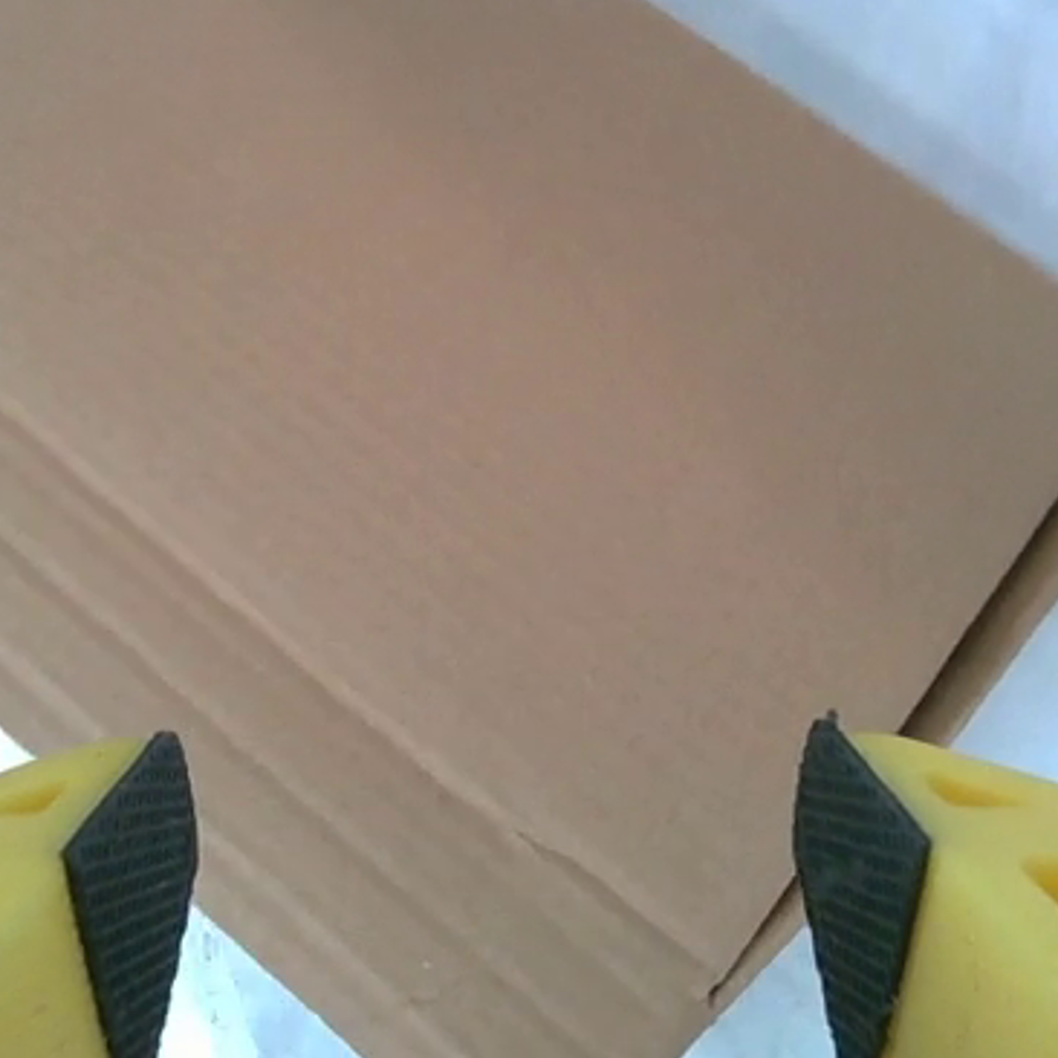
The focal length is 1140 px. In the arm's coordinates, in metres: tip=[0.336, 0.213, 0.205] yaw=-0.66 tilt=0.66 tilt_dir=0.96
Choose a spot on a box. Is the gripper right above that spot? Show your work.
Box: pixel (325, 351)
Going straight down, the gripper lands at: (520, 681)
Gap right in the picture ≈ -0.041 m
Gap up in the picture ≈ 0.071 m
Picture right, in the arm's axes = (cos(yaw), sin(yaw)) = (cos(-0.66), sin(-0.66)) = (0.790, -0.613)
Picture up, in the arm's axes = (-sin(yaw), cos(yaw)) = (0.613, 0.790)
Move = gap right * picture right + gap up * picture up = -0.041 * (0.790, -0.613) + 0.071 * (0.613, 0.790) = (0.011, 0.081) m
New position = tip + move = (0.336, 0.213) + (0.011, 0.081) = (0.347, 0.294) m
Distance to move = sqrt(0.011^2 + 0.081^2) = 0.082 m
Lined up (within 0.02 m)? 0.082 >= 0.02, so no
